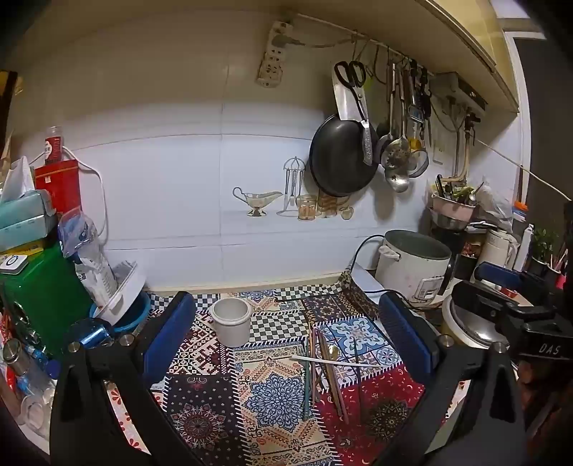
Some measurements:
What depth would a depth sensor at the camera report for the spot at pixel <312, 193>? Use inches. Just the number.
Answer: 24.6
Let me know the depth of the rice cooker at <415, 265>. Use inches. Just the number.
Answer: 22.0
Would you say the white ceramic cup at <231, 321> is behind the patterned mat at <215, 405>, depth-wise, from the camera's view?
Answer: yes
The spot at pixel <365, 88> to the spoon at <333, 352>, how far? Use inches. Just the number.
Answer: 26.7
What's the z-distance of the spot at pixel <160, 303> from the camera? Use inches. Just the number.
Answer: 21.2
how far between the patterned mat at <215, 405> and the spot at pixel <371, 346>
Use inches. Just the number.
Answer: 15.6
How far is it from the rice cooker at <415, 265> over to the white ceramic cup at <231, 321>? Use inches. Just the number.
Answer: 20.4
